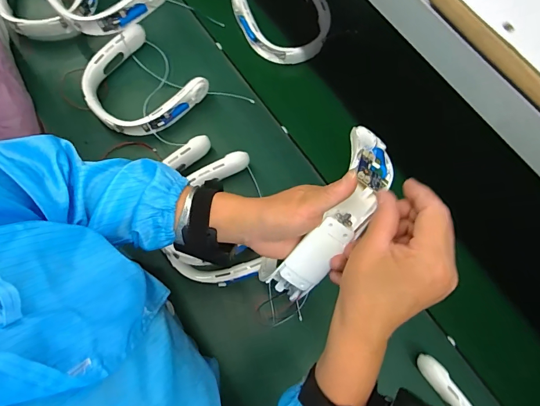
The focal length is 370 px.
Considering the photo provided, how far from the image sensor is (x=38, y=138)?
37.5 cm

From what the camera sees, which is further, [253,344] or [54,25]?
[54,25]

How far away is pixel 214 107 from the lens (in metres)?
0.790

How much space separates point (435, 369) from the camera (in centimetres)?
58.8

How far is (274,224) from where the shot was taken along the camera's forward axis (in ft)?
1.170

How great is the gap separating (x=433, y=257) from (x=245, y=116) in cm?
60.1

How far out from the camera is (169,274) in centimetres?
70.5

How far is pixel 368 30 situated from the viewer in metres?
0.832

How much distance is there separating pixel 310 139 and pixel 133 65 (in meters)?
0.456

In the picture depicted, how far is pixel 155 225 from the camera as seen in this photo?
1.260ft

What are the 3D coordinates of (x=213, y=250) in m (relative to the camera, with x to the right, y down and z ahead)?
(-0.066, 0.056, 0.432)

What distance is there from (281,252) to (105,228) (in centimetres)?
18.4

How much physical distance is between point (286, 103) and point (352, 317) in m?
0.746

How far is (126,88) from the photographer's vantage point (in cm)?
79.0

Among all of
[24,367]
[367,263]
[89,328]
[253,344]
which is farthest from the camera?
[253,344]

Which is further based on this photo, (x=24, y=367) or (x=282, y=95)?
(x=282, y=95)

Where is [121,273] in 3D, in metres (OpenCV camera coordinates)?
(-0.128, 0.061, 0.319)

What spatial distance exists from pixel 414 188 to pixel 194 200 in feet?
0.712

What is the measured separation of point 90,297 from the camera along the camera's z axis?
0.277m

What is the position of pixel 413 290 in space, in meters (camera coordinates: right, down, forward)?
(0.101, 0.061, 0.260)

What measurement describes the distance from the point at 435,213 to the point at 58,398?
0.272m

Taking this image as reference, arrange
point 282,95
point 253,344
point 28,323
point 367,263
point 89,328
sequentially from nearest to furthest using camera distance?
1. point 28,323
2. point 89,328
3. point 367,263
4. point 253,344
5. point 282,95
